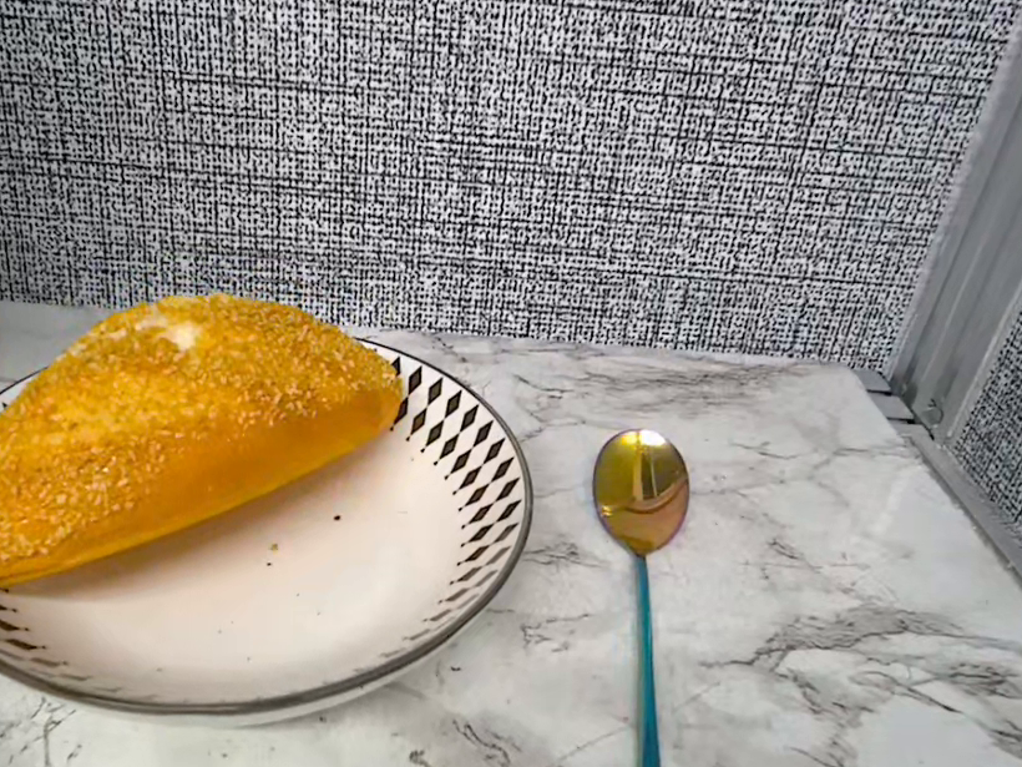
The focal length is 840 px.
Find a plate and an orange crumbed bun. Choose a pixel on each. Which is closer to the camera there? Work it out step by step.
Plate: pixel (294, 611), depth ≈ 28.7 cm
Orange crumbed bun: pixel (148, 439), depth ≈ 24.7 cm
Depths: 24.7 < 28.7
Closer: orange crumbed bun
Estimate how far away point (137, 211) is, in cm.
46.6
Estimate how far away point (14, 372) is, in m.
0.418
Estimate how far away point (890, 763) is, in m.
0.261
